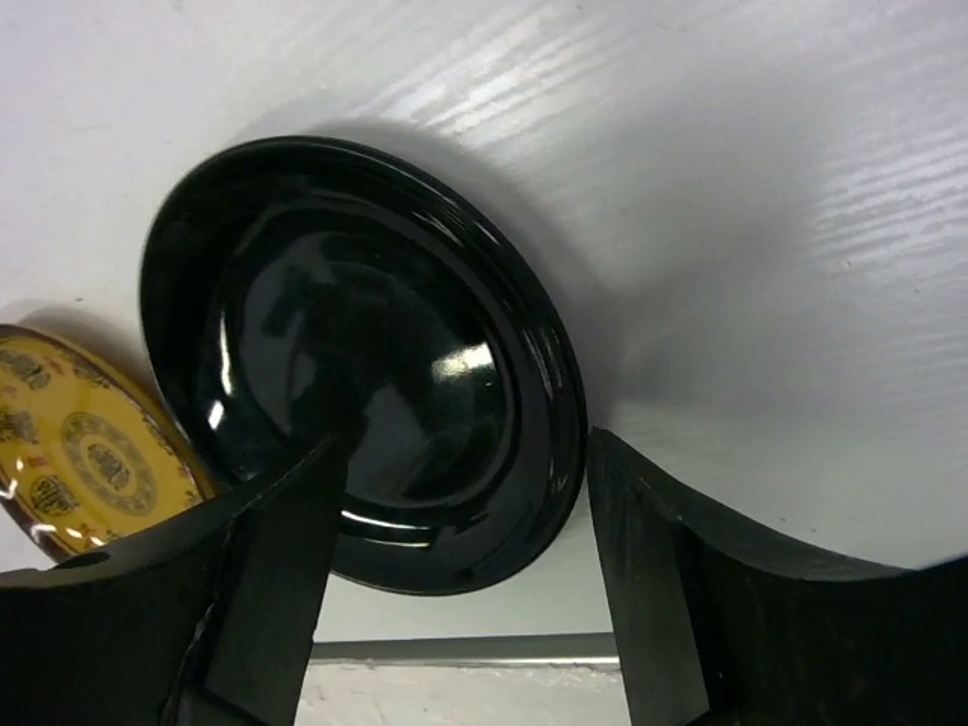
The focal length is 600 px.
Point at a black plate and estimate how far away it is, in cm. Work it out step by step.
Position in the image: (327, 294)
Edges: (166, 200), (567, 518)
Span in the image = sqrt((567 - 166)^2 + (518 - 200)^2) = 512 px
Real span ≈ 14.5 cm
Distance from the camera = focal length * real span / span in the image = 600 * 14.5 / 512 = 17.0 cm
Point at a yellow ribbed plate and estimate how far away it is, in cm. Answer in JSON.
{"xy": [96, 465], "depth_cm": 27.1}
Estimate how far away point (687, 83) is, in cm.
12.4
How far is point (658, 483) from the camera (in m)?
0.105
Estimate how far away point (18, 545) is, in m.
0.335
